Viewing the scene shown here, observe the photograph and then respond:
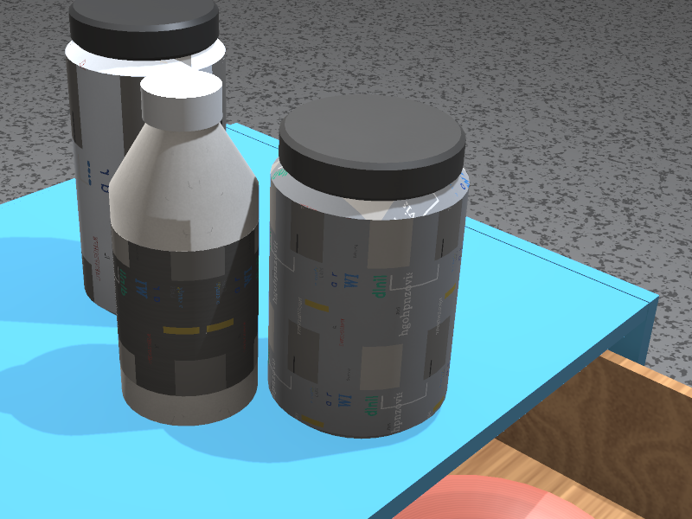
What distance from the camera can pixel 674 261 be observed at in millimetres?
1850

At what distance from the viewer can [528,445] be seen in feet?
2.053

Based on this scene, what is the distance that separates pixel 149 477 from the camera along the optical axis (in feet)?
1.402

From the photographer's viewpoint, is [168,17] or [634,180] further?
[634,180]

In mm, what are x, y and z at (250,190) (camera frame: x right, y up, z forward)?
(-36, 26, 427)

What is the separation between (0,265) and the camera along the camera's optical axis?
56.2 centimetres

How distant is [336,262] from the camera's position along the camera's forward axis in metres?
0.409

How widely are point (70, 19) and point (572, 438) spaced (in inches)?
13.24

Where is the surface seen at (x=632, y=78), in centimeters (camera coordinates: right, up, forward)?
(67.4, 42.6, 262.9)

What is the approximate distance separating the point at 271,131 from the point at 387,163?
1884 millimetres

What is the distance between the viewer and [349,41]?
2770mm

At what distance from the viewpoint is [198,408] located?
452 mm

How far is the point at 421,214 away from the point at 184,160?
0.089 metres

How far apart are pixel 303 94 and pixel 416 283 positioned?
206.1 cm

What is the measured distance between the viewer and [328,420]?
1.456ft

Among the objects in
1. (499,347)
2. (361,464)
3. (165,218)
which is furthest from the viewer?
(499,347)
